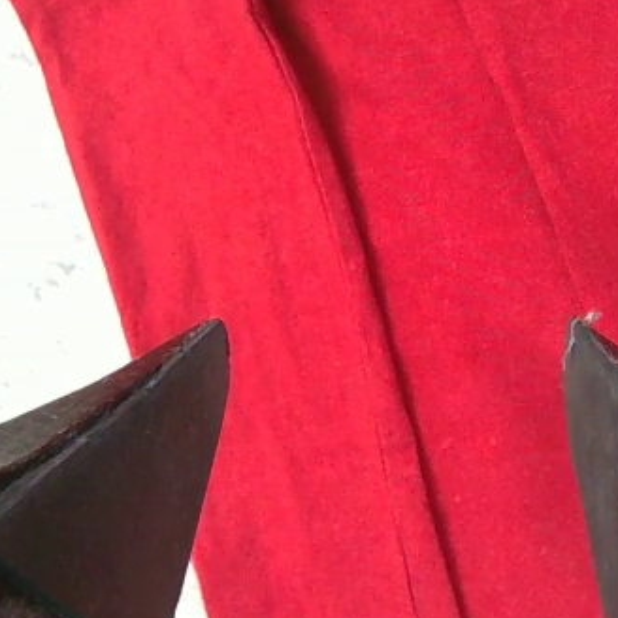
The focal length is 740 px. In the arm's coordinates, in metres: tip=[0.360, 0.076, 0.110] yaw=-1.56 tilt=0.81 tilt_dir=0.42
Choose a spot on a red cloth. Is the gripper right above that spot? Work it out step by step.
Red cloth: at (492, 72)
Going straight down, the gripper lands at: (522, 264)
Offset right in the picture ≈ -0.009 m
Offset up in the picture ≈ 0.060 m
Picture right, in the arm's axes = (cos(yaw), sin(yaw)) = (cos(-1.56), sin(-1.56)) = (0.011, -1.000)
Picture up, in the arm's axes = (-sin(yaw), cos(yaw)) = (1.000, 0.011)
Move = offset right * picture right + offset up * picture up = -0.009 * (0.011, -1.000) + 0.060 * (1.000, 0.011) = (0.060, 0.010) m
Target = tip + move = (0.360, 0.076) + (0.060, 0.010) = (0.420, 0.086) m
Distance to move = sqrt(0.060^2 + 0.010^2) = 0.061 m
Lined up (within 0.02 m)? 0.061 >= 0.02, so no
